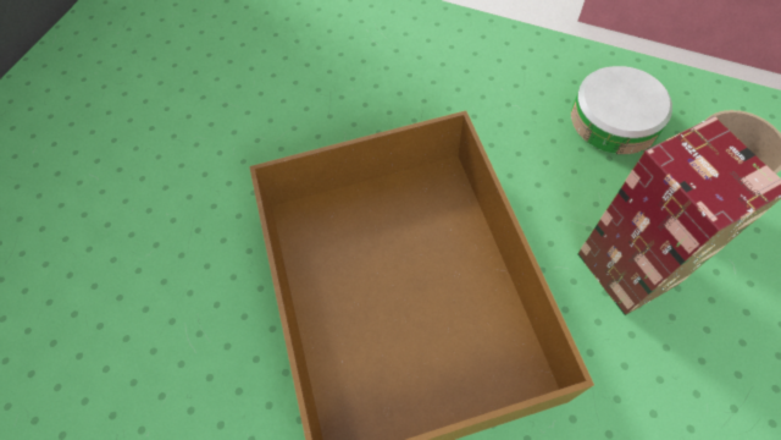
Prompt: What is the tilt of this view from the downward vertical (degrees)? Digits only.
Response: 28

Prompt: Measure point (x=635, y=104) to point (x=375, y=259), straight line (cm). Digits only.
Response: 27.8

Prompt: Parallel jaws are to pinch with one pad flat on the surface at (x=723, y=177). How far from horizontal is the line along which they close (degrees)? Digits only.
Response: 90

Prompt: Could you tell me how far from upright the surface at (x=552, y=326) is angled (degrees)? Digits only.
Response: 0

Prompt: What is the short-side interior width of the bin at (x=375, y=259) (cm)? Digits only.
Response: 18.0

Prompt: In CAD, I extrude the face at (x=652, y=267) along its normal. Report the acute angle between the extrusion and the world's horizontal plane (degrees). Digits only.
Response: 0

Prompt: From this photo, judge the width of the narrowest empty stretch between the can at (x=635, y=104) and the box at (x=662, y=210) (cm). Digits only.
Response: 7.4

